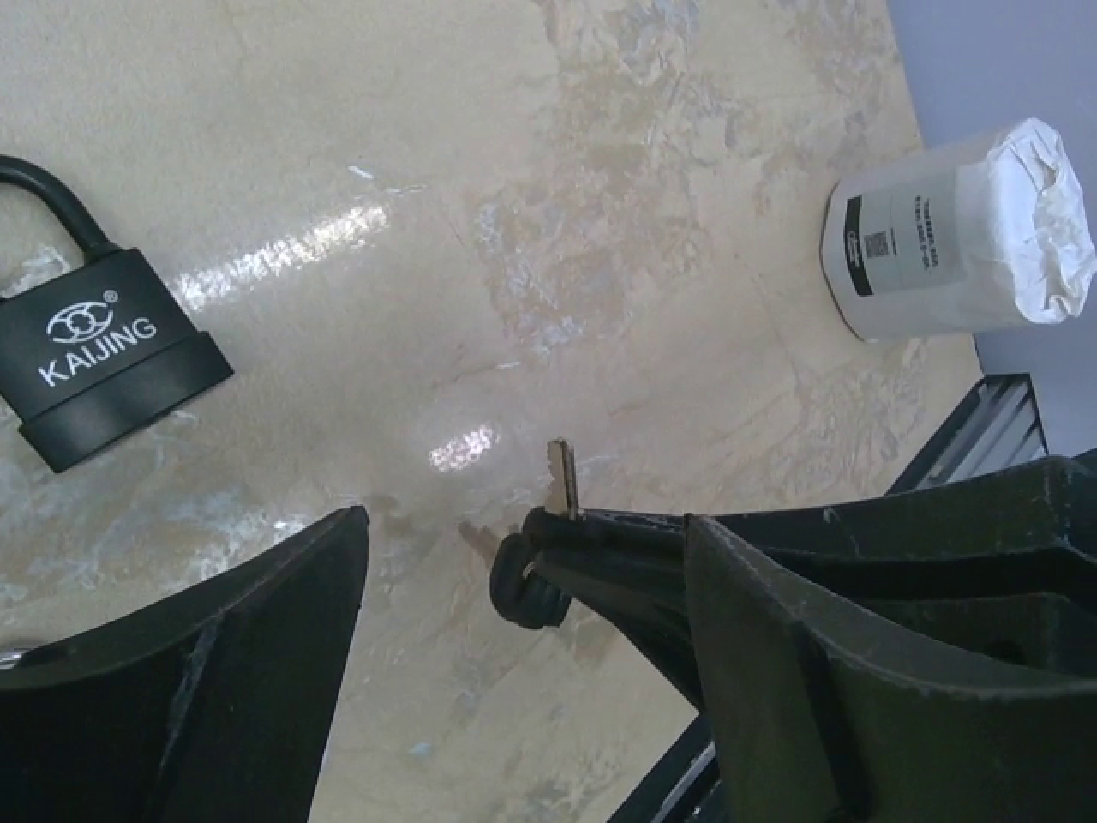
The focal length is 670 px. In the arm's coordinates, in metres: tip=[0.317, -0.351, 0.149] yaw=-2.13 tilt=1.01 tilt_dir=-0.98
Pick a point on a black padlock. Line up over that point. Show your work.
Black padlock: at (100, 350)
Going straight down, the gripper lands at: (348, 491)
Gap right in the picture ~ -0.082 m
Gap up in the picture ~ 0.046 m
Picture right, in the arm's axes = (cos(yaw), sin(yaw)) = (cos(-2.13), sin(-2.13)) = (-0.531, -0.848)
Picture up, in the arm's axes = (-sin(yaw), cos(yaw)) = (0.848, -0.531)
Move = gap right * picture right + gap up * picture up = -0.082 * (-0.531, -0.848) + 0.046 * (0.848, -0.531) = (0.083, 0.045) m
Goal = tip + move = (0.317, -0.351) + (0.083, 0.045) = (0.400, -0.306) m
Length of the move = sqrt(0.083**2 + 0.045**2) = 0.094 m
Lined up to begin with (within 0.02 m)? 0.094 >= 0.02, so no
